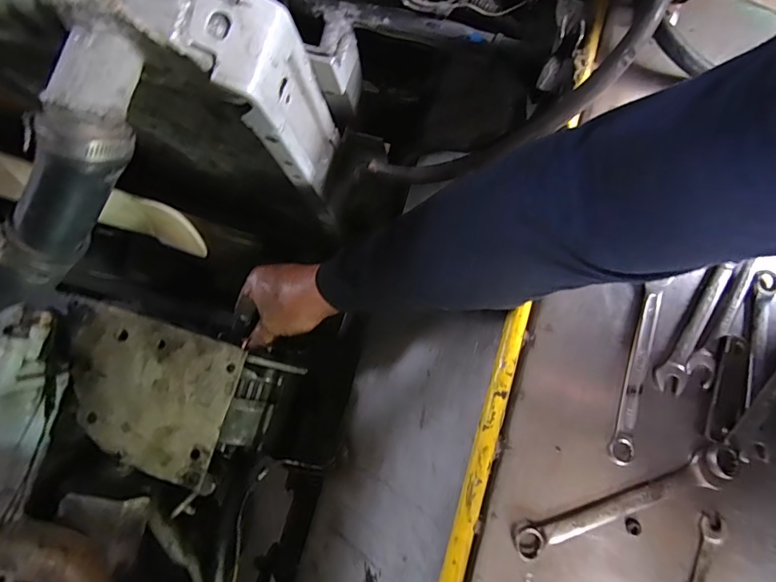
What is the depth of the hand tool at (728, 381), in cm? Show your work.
Edge pixels: (735, 335), (717, 441)
Physical span across the view ~ 8.2 cm
Apparent span = sqrt((735 - 717)**2 + (441 - 335)**2) = 108 px
Focal length ~ 470 px
Distance = focal length * physical span / apparent span = 470 * 8.2 / 108 = 35.7 cm
